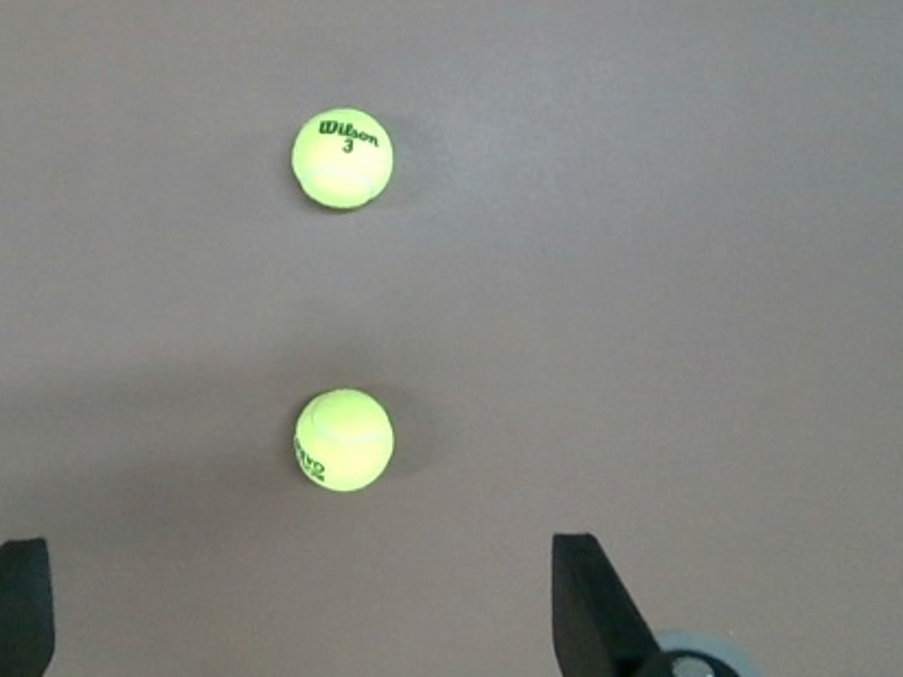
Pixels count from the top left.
From the lens, the yellow-green tennis ball at (345,426) is about 55.2 cm away.
The left-right offset of the yellow-green tennis ball at (345,426) with respect to the end effector is 0.6 cm to the right.
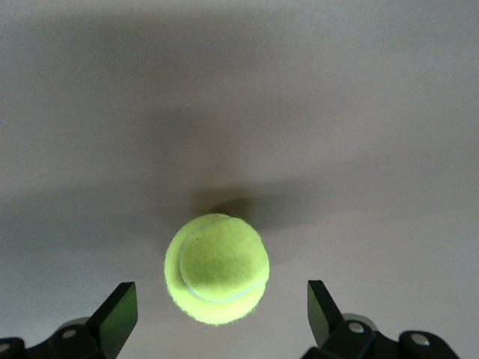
From the lens, the yellow-green tennis ball is about 16.0 cm away.
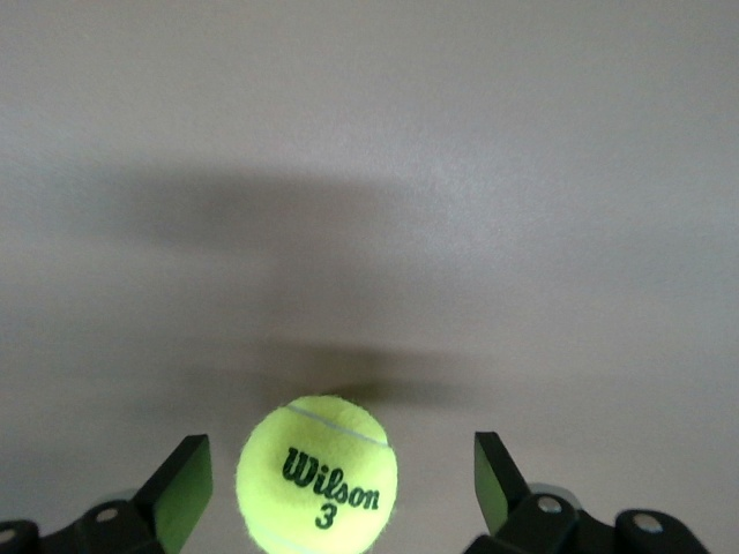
From the lens, the yellow-green tennis ball is about 16.4 cm away.
